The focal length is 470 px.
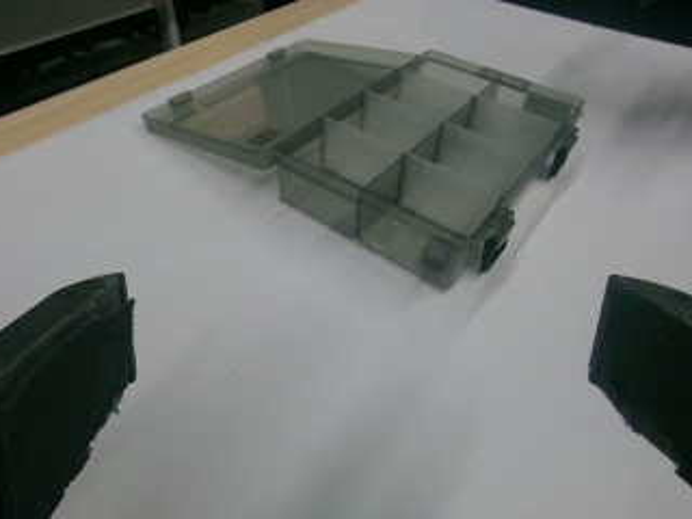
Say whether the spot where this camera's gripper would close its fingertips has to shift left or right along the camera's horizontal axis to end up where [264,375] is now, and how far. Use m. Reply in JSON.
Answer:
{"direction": "left", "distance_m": 0.043}

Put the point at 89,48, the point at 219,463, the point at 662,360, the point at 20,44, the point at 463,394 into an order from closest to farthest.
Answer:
the point at 662,360, the point at 219,463, the point at 463,394, the point at 20,44, the point at 89,48

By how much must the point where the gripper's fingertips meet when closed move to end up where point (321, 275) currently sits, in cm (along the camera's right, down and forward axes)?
(-1.8, 0.2, 15.8)

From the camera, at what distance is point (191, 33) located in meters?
1.952

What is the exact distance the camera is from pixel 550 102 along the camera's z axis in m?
0.358

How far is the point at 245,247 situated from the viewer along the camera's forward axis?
0.283 metres

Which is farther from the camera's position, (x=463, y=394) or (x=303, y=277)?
(x=303, y=277)

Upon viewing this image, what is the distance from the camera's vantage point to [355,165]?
1.035ft

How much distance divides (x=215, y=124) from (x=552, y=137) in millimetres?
245

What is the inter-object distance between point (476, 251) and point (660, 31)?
1.610 ft

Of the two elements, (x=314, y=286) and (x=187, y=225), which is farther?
(x=187, y=225)

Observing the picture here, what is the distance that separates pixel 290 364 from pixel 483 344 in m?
0.100

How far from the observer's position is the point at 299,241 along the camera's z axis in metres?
0.290

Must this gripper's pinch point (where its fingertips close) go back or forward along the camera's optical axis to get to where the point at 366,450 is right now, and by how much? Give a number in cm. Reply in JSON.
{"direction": "forward", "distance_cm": 9.1}

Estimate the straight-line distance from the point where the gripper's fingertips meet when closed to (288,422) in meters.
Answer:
0.121

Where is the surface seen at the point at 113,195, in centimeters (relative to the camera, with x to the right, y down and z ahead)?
(-15.8, -4.3, 30.9)

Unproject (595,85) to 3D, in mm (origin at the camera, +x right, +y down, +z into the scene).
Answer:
(238, -167, 460)

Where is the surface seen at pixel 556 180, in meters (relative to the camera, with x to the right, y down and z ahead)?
(0.153, -0.058, 0.350)

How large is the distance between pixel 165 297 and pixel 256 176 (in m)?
0.116

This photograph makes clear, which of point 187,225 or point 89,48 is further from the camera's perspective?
point 89,48

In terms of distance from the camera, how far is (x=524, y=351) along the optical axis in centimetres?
24.6

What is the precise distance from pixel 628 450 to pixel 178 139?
33.9cm

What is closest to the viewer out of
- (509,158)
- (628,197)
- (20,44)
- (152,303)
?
(152,303)

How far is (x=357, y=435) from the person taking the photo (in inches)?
8.23

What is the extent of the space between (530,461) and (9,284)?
284mm

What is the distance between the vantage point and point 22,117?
0.386 metres

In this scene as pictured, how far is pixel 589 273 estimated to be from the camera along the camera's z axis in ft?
0.944
